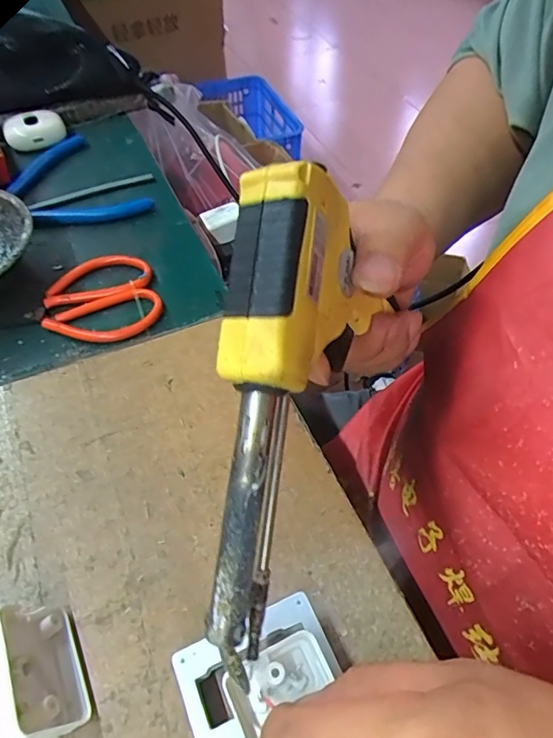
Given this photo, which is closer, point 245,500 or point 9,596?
point 245,500

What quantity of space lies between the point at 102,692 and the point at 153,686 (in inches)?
0.83

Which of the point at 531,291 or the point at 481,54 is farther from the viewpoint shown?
the point at 481,54

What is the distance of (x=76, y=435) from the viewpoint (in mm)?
283

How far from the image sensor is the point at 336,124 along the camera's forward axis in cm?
230.8

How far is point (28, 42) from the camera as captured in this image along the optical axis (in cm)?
45.3

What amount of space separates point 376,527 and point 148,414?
166mm

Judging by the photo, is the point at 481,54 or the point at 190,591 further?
the point at 481,54

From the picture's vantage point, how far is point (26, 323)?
334 mm

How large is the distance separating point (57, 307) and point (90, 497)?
5.76 inches

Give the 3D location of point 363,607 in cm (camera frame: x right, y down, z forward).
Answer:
(4.0, 11.0, 22.9)

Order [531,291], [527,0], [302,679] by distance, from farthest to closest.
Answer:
[527,0], [531,291], [302,679]

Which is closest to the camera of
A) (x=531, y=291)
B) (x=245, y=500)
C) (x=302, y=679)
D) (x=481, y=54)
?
(x=245, y=500)

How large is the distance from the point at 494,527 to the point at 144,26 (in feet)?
4.86

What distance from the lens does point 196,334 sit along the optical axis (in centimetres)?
33.0

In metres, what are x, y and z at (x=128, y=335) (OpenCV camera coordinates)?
(-0.097, -0.022, 0.328)

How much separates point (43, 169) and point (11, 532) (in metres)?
0.32

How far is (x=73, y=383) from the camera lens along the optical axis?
11.98 inches

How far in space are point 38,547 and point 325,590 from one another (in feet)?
0.46

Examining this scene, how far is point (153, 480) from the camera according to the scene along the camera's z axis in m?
0.27

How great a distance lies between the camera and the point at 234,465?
0.17 metres

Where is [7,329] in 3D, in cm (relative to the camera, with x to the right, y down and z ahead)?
(-17.9, -2.6, 33.2)

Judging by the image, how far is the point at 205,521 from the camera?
25.4cm
